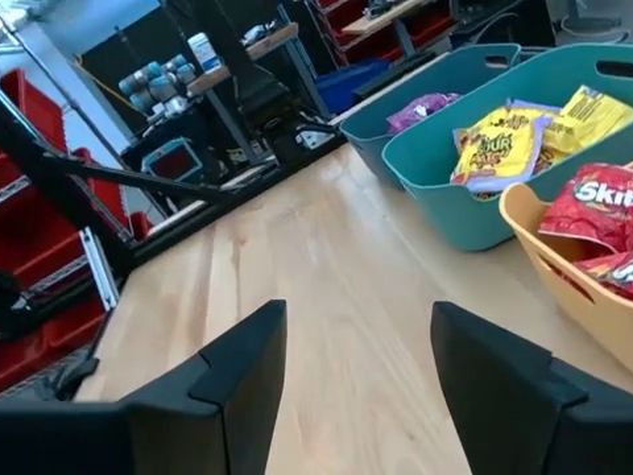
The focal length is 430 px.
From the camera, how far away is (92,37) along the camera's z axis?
3479mm

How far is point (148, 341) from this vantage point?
1.722 ft

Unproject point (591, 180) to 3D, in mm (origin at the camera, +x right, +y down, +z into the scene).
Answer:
(169, -35, 259)

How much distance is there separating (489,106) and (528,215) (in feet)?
0.648

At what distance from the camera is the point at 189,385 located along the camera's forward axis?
0.062 m

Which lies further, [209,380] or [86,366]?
[86,366]

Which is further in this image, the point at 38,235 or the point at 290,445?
the point at 38,235

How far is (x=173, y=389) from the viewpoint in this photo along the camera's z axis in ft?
0.200

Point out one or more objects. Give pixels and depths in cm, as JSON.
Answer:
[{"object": "yellow bin", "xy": [609, 327], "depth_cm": 19.7}]

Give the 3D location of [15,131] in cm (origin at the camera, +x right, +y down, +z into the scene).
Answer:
(-48.2, -17.0, 68.1)

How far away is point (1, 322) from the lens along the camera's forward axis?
830 millimetres

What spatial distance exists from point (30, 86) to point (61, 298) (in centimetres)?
127.9

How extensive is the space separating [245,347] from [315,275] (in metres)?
0.374

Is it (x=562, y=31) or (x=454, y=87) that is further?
(x=562, y=31)

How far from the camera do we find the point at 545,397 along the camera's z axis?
61mm

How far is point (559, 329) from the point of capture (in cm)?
26.0

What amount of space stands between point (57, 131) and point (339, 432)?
179.2 centimetres

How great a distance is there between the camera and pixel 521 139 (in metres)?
0.359
